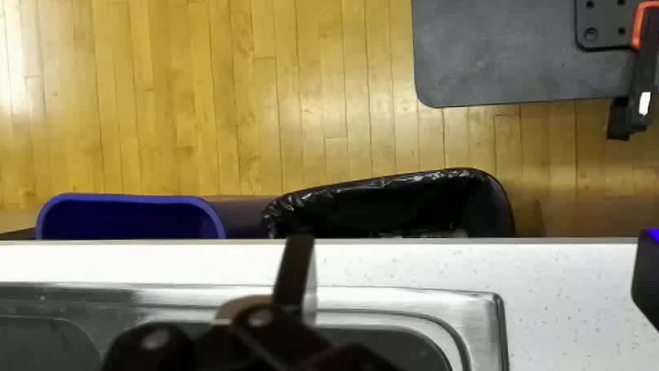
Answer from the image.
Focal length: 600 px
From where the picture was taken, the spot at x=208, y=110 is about 1462 mm away.
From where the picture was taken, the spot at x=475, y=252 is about 509 mm away.
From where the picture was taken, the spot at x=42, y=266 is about 638 mm away.
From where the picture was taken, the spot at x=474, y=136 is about 1272 mm away.
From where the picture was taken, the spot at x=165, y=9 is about 1482 mm away.
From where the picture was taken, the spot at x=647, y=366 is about 467 mm away.
